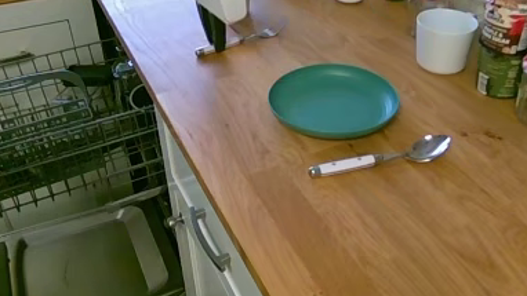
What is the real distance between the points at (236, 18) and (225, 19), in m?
0.017
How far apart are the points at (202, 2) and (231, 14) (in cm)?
8.8
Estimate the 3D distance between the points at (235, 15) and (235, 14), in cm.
0.2
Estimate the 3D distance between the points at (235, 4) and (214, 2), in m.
0.040
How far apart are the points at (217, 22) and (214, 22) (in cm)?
0.5
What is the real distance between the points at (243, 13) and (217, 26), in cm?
8.9
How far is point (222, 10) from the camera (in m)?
0.822
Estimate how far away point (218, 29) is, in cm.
91.8
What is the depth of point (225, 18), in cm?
83.1
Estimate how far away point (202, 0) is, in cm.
88.7
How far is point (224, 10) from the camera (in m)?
0.820
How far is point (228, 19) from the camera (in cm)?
83.1
